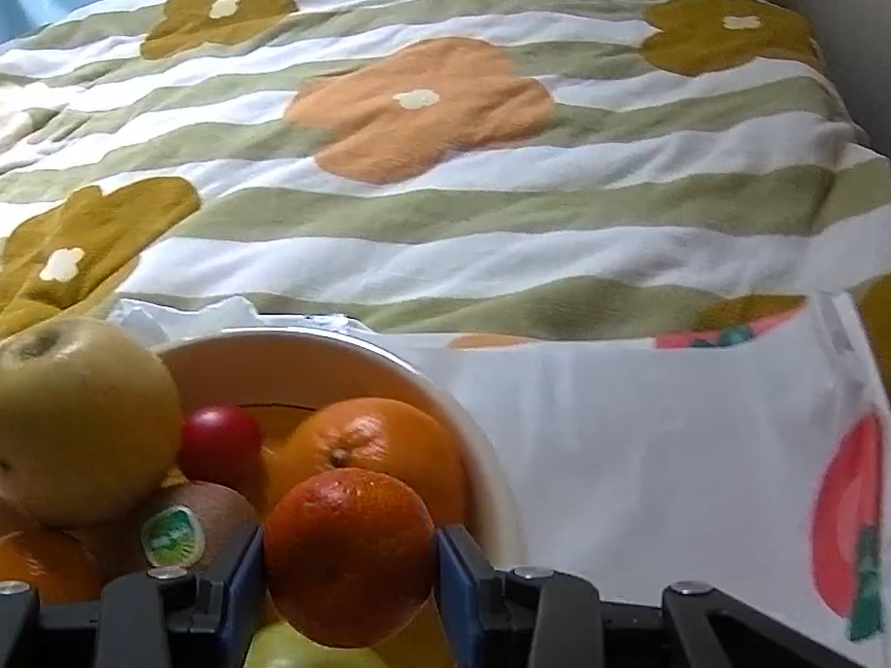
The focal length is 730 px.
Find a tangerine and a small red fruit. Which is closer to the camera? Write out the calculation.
Tangerine: pixel (350, 560), depth ≈ 12.5 cm
Small red fruit: pixel (221, 441), depth ≈ 25.8 cm
Depths: 12.5 < 25.8
Answer: tangerine
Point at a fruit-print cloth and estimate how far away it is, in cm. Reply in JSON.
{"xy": [673, 473], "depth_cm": 23.7}
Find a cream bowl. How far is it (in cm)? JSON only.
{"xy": [482, 456], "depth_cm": 21.8}
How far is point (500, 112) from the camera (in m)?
0.706
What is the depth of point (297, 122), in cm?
76.4
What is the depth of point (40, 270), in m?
0.724
